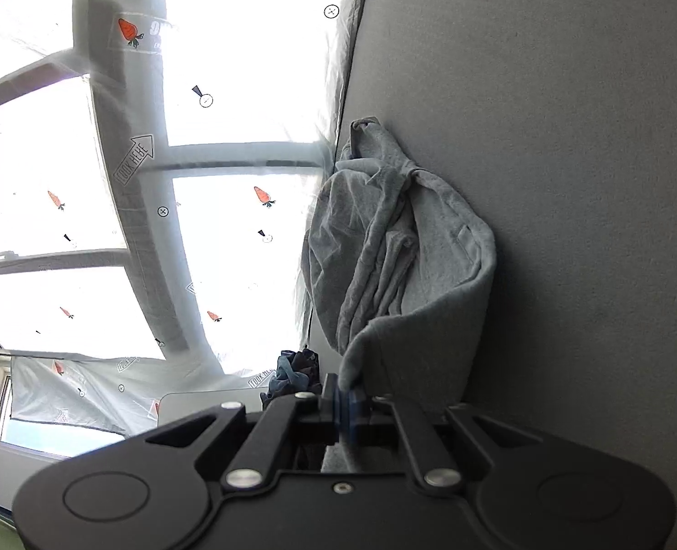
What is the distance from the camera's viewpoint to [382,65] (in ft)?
1.27

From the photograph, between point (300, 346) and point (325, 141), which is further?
point (300, 346)

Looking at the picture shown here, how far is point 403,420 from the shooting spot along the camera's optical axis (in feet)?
0.26

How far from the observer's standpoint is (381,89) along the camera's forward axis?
40.2 centimetres

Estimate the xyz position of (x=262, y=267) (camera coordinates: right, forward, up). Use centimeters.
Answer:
(-21.4, 93.7, 2.4)

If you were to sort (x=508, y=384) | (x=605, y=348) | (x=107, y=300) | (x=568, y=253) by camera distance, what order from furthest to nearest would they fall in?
(x=107, y=300) > (x=508, y=384) > (x=568, y=253) > (x=605, y=348)

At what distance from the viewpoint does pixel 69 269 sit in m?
0.78

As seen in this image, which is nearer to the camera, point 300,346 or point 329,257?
point 329,257

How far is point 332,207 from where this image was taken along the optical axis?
1.304 ft

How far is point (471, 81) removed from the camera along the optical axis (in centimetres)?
20.8

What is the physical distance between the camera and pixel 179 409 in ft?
3.43

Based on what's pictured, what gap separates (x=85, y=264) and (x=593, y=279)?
3.517 ft

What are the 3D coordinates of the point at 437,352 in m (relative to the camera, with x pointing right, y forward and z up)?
(0.048, 0.156, -0.037)

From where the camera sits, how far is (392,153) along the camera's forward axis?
1.087 ft

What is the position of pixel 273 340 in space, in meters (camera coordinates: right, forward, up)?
(-0.229, 1.164, -0.229)

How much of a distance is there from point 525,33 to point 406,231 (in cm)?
19.3

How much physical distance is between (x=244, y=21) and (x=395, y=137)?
0.39m

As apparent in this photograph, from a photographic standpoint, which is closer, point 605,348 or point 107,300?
point 605,348

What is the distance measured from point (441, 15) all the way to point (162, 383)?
4.386 feet

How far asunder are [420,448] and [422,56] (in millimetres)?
340

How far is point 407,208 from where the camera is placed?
0.991 feet

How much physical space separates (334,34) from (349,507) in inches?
26.82

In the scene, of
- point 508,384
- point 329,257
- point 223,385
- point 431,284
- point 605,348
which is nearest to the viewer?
point 605,348
